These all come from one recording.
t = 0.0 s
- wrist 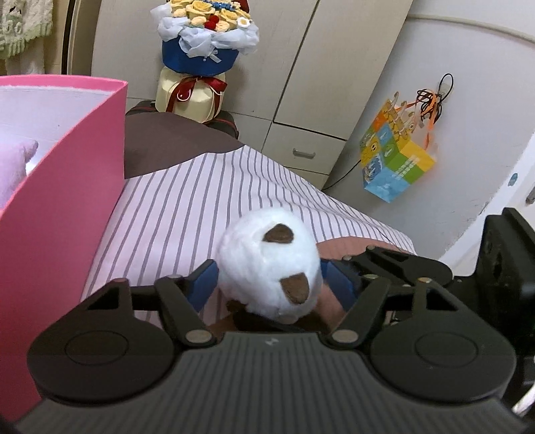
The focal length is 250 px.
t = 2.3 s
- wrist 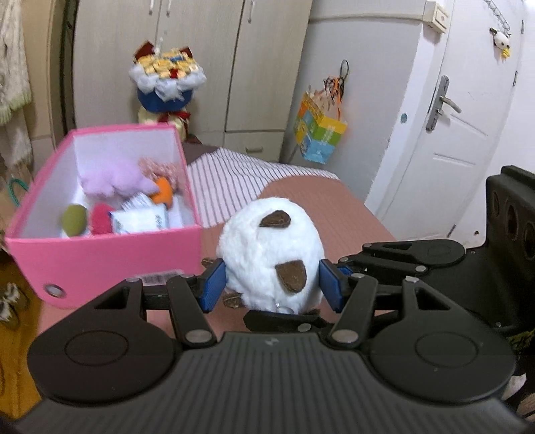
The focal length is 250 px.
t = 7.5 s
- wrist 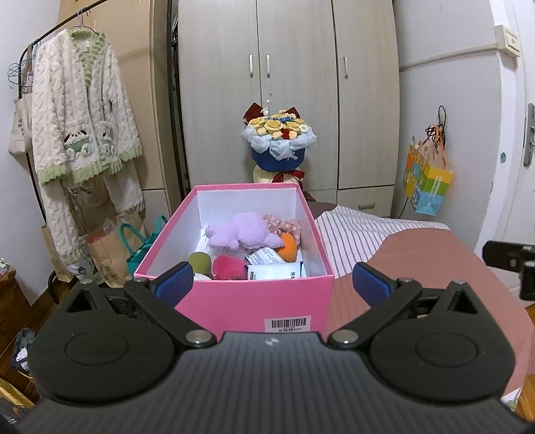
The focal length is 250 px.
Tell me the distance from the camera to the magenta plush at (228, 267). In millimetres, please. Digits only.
346

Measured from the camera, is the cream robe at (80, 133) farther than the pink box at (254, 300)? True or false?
true

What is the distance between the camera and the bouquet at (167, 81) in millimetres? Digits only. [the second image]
648

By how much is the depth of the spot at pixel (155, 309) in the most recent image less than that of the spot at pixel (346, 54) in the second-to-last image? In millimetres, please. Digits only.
769

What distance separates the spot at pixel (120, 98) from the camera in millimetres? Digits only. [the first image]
152

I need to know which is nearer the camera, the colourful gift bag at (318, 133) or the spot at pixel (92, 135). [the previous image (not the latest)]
spot at pixel (92, 135)

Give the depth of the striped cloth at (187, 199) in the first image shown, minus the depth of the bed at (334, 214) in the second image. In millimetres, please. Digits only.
-237

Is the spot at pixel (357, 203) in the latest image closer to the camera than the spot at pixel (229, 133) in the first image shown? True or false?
false

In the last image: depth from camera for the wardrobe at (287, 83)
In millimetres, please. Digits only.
980

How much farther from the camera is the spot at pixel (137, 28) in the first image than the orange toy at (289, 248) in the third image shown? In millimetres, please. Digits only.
147

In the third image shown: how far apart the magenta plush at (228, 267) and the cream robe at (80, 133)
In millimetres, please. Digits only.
814

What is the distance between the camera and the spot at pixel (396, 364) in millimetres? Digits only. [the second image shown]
45

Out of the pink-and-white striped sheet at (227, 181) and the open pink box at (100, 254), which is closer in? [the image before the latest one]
open pink box

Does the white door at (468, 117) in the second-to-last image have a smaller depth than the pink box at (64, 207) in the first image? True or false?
false

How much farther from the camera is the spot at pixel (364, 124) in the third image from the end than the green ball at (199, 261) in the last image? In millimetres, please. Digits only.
574

